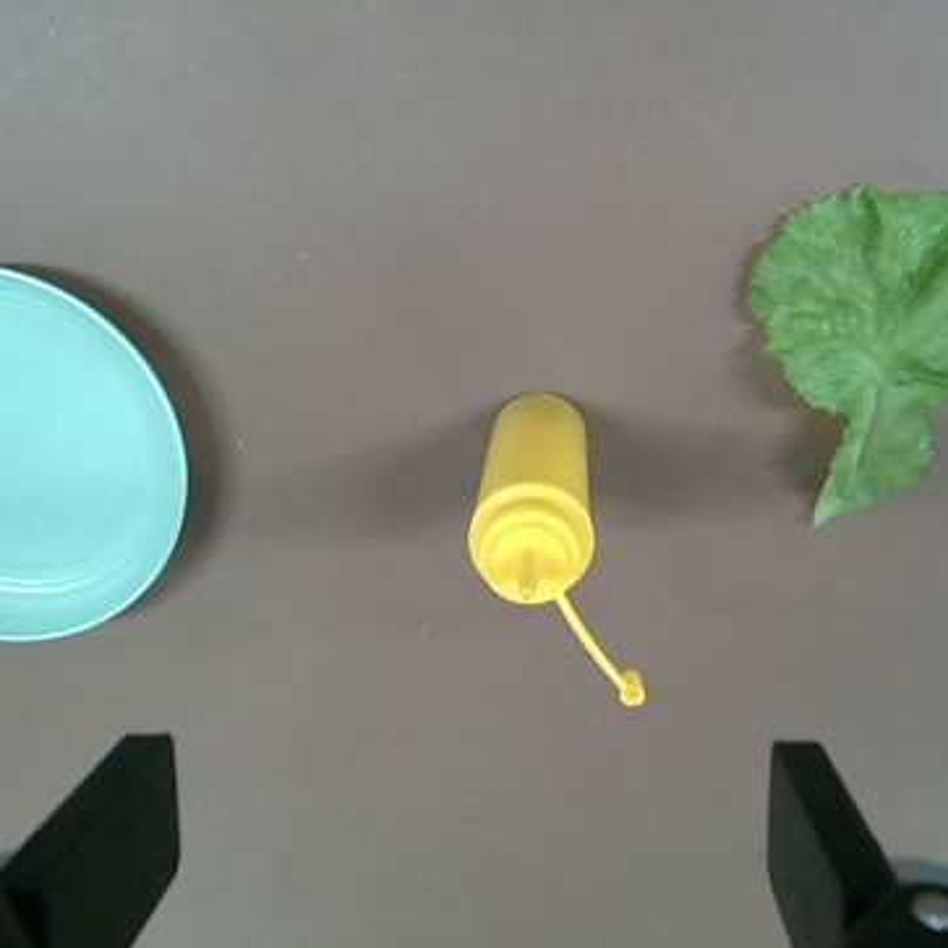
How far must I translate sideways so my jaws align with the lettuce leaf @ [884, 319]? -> 17 centimeters right
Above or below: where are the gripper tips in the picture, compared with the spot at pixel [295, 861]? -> above
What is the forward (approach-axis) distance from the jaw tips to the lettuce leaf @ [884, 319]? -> ~32 centimeters
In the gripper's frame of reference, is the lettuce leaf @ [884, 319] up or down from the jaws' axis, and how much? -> 6 centimeters up
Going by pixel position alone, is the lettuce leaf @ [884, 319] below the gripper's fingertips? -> no
